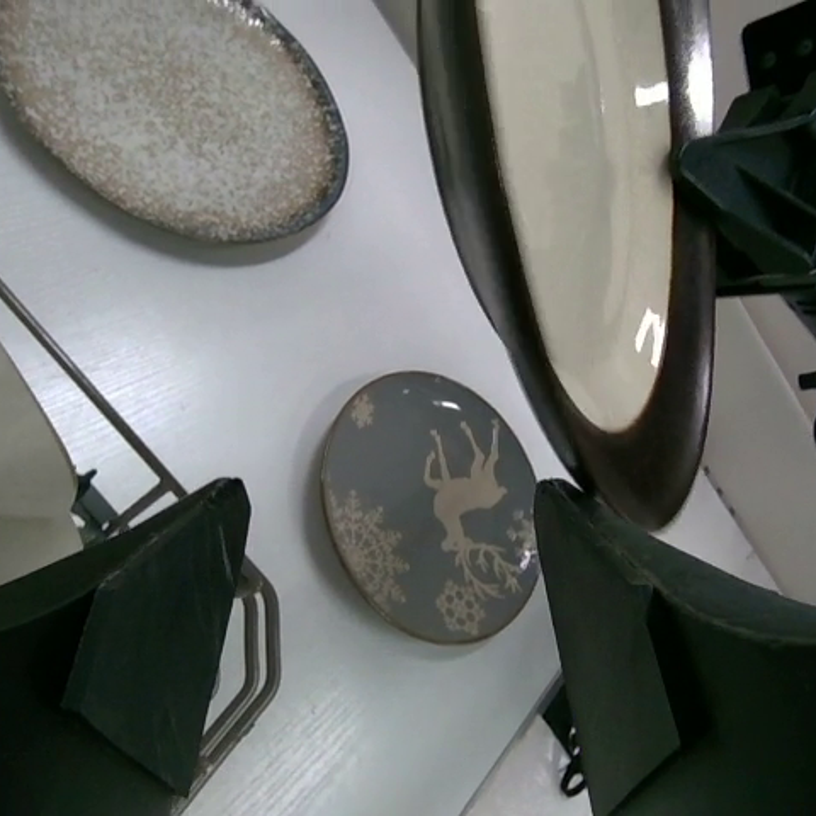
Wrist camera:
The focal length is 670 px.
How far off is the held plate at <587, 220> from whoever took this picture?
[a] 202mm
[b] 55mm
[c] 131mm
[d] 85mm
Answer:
a
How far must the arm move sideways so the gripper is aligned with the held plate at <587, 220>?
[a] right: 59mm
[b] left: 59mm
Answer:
a
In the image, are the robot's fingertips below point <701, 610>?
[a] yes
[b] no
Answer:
b
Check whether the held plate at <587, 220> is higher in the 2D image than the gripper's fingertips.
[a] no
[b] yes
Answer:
b
